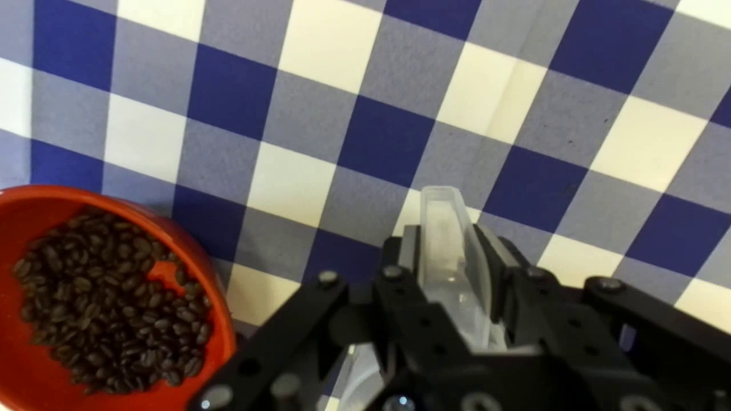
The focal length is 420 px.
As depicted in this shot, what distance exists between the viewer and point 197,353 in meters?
0.27

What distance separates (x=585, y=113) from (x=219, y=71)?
0.20m

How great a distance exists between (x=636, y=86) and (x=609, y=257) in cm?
10.2

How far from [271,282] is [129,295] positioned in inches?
3.54

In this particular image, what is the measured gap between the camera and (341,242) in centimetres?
26.2

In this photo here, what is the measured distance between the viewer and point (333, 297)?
0.11m

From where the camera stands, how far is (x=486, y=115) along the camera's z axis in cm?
23.0

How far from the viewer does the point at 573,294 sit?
4.90 inches

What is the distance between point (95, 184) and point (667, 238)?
0.35 m

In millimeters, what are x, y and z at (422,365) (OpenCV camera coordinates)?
(12, 33, 85)

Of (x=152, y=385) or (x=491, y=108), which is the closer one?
(x=491, y=108)

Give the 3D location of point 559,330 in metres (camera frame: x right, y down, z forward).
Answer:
(0.045, 0.029, 0.097)

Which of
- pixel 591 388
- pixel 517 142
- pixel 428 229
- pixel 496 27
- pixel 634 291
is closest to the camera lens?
pixel 591 388

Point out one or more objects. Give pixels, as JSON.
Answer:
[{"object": "flat clear handle", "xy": [443, 240]}]

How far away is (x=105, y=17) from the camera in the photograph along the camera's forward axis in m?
0.22

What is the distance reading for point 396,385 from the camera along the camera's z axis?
90mm

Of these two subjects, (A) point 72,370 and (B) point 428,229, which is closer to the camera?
(B) point 428,229

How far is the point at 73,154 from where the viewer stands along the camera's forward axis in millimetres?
250
